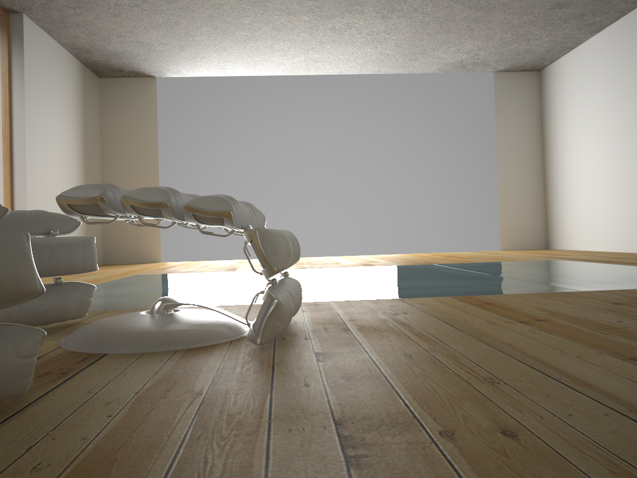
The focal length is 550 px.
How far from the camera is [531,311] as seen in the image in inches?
72.7

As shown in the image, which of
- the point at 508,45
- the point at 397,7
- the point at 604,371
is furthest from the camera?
the point at 508,45

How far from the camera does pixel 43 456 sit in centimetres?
72

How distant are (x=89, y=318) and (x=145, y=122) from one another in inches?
224

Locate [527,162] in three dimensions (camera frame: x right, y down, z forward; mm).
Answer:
(2872, -827, 7564)

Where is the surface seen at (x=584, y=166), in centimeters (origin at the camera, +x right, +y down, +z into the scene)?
(316, -66, 656)

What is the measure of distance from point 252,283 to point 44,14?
12.1 ft

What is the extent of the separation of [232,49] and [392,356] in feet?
18.7

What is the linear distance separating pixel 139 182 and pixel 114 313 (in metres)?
5.42

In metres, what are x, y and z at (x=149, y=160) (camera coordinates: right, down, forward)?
(-2.23, -0.81, 7.26)

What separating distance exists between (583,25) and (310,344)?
5.88 meters

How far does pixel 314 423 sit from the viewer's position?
81 centimetres

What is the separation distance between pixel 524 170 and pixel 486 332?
6578 millimetres

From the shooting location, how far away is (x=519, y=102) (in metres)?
7.58

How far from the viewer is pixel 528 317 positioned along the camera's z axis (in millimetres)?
1730

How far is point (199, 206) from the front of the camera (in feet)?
4.47

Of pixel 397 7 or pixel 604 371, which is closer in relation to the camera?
pixel 604 371

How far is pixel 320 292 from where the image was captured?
2.68 meters

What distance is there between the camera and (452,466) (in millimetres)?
645

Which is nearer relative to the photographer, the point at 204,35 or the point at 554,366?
the point at 554,366

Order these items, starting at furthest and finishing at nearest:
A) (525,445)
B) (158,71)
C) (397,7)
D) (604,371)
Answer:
(158,71) > (397,7) > (604,371) > (525,445)

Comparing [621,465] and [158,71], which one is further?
[158,71]

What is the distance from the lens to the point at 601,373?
104 cm
